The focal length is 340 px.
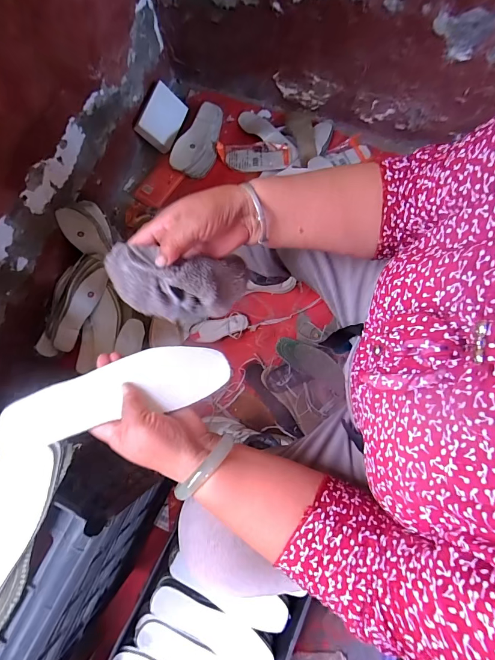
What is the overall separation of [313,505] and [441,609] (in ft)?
0.370

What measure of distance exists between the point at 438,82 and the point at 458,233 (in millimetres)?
768

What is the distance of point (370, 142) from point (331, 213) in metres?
0.795

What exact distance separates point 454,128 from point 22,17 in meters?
0.972

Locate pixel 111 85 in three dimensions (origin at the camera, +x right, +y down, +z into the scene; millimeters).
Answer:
(-324, -582, 797)

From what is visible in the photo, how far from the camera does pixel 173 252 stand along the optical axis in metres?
0.320

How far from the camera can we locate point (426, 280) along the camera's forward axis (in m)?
0.287

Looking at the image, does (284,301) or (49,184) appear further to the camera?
(284,301)

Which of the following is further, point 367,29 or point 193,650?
point 367,29

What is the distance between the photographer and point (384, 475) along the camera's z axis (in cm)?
29.2

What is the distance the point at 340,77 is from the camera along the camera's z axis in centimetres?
85.3

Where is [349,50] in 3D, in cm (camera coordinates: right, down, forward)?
(23.8, -65.0, 77.9)

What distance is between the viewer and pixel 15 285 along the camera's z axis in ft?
2.351

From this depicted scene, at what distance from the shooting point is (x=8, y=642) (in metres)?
0.335

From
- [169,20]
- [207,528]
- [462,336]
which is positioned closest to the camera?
[462,336]

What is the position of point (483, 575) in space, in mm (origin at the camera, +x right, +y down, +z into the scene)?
(147, 152, 208)

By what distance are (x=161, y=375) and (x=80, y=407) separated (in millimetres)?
83

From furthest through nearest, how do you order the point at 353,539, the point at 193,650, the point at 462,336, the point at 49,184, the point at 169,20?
1. the point at 169,20
2. the point at 49,184
3. the point at 193,650
4. the point at 353,539
5. the point at 462,336

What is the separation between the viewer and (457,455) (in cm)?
23.2

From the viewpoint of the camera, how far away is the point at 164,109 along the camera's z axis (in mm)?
948

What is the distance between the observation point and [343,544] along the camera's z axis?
0.969 ft

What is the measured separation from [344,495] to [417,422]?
0.370ft

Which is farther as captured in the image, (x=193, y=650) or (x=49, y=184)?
(x=49, y=184)
